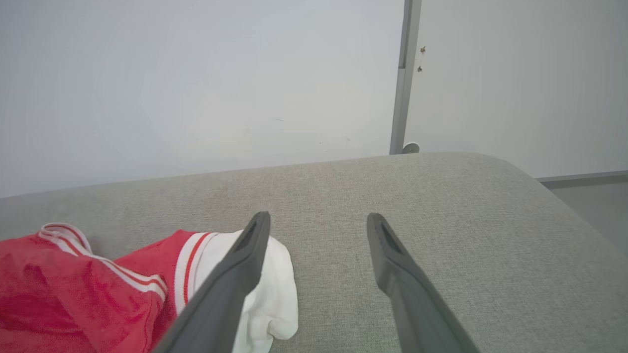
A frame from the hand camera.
Prompt: Range to the grey upright post at (406, 72)?
Response: about 20.8 inches

Prompt: Depth reading at the spot at pixel (515, 233)?
Response: about 9.9 inches

Prompt: How far is the spot at pixel (287, 63) away from the spot at pixel (528, 48)?
Response: about 21.1 inches

Prompt: In this picture, how far from the camera is the white wall at (195, 72)?
Response: about 18.3 inches

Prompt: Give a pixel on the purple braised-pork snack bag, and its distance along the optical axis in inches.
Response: not in view

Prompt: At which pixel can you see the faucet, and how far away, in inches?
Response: no faucet in view

